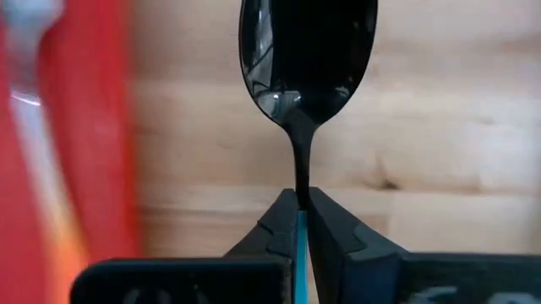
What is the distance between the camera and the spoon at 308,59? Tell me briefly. Around 8.7 centimeters.
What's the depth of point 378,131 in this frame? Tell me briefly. Depth: 12.6 centimeters.
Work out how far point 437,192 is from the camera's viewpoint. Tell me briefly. The depth is 13.2 centimeters.
